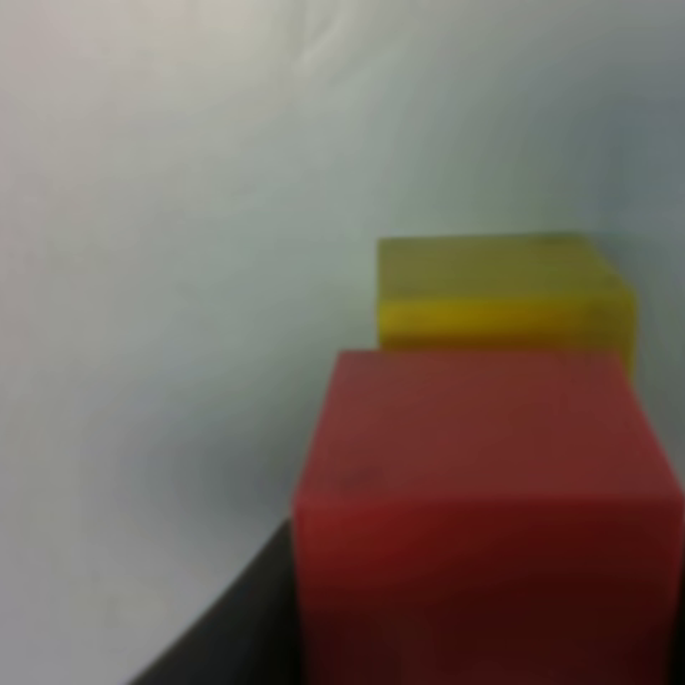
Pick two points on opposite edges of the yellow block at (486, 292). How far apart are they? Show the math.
Physical size ≈ 4.2 cm
Opposite edges: (378, 283), (636, 305)
Size in pixels = √((636 − 378)² + (305 − 283)²) = 259 px
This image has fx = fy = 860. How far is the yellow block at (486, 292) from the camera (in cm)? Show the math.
Distance from the camera = focal length × physical size / size in pixels = 860 × 4.2 / 259 = 13.9 cm
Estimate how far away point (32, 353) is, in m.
0.169
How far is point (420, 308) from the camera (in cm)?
13.6
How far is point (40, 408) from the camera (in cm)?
17.3
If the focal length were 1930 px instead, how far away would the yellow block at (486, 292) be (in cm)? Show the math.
Distance from the camera = focal length × physical size / size in pixels = 1930 × 4.2 / 259 = 31.3 cm
